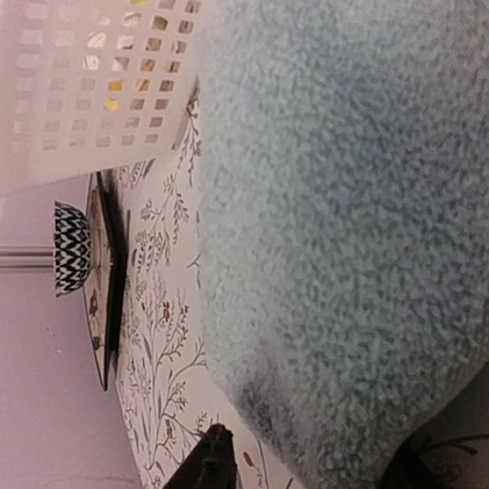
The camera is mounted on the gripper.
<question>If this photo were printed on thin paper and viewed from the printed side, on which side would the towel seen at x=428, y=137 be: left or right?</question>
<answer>Right.</answer>
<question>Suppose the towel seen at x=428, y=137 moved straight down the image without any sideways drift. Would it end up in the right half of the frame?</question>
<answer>Yes.</answer>
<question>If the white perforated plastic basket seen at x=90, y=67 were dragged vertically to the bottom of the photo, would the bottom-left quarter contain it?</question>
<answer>Yes.</answer>
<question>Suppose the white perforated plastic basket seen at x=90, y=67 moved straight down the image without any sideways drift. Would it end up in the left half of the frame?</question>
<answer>Yes.</answer>
